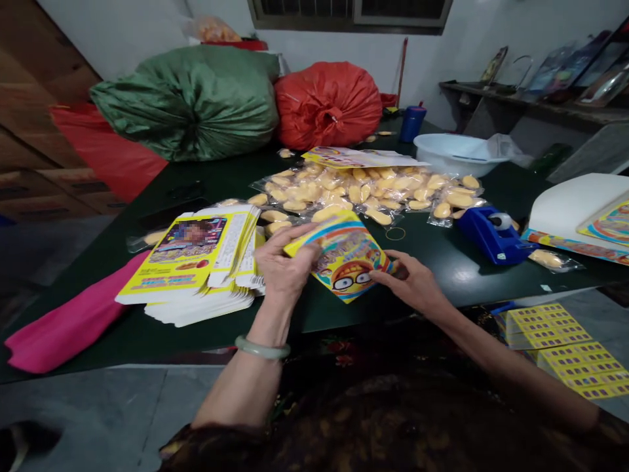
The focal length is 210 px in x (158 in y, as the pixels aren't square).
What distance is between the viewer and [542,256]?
341 mm

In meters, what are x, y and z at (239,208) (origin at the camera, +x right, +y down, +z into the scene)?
(-0.139, -0.069, 0.419)

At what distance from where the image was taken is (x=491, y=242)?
35.1 cm

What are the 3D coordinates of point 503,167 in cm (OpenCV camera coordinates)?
(95.0, -46.2, 90.5)

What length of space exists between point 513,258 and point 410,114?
809 millimetres

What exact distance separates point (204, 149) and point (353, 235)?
70.1 centimetres

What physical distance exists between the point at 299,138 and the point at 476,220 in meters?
0.645

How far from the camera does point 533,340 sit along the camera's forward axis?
0.586m

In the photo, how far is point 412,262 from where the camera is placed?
282mm

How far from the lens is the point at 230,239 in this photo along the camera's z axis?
354 millimetres

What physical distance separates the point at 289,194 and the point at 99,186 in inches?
74.04

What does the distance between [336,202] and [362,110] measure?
48.0 cm

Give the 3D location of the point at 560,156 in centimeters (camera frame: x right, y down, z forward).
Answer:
(194.3, -84.2, 134.7)

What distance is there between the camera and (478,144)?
0.611m

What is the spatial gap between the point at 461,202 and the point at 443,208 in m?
0.043

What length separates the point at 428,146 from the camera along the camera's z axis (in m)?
0.586

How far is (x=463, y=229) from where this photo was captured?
426mm

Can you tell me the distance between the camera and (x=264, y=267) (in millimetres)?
238
